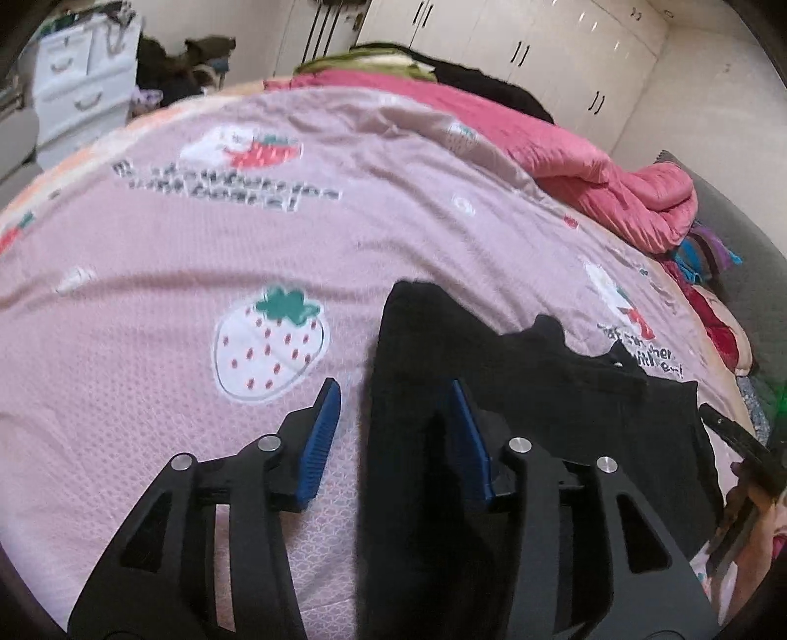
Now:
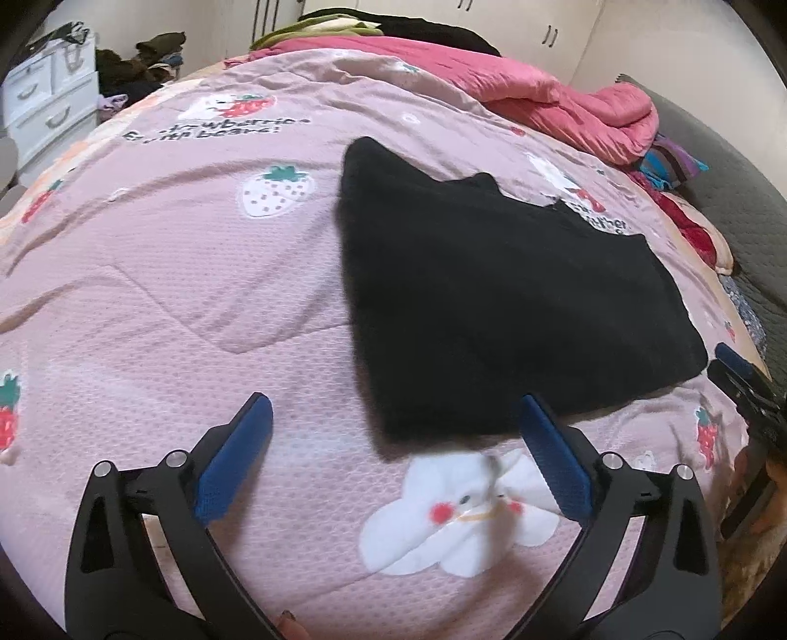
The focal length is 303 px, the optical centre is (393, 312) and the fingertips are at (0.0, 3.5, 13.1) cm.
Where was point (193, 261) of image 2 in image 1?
[145, 462]
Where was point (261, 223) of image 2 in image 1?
[242, 415]
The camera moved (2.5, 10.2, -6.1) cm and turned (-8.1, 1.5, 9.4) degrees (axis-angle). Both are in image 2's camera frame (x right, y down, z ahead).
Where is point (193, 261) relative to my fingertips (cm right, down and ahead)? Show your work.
In image 1: (145, 462)
Lens distortion: too large to triangulate
Estimated depth ≈ 15.5 cm
Right of the camera ≈ -12.3 cm
Down from the camera ≈ -3.1 cm
From the fingertips = (right, down, depth) − fingertips = (-12.3, -3.1, 15.5) − (0.0, 3.5, 13.1) = (-12.3, -6.6, 2.4) cm
Between the fingers? no
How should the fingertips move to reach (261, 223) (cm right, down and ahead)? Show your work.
In image 1: (242, 415)
Lens distortion: too large to triangulate
Estimated depth ≈ 18.7 cm
Right of the camera ≈ -9.0 cm
Down from the camera ≈ -6.1 cm
From the fingertips = (right, down, depth) − fingertips = (-9.0, -6.1, 18.7) − (0.0, 3.5, 13.1) = (-9.0, -9.6, 5.6) cm
Between the fingers? no
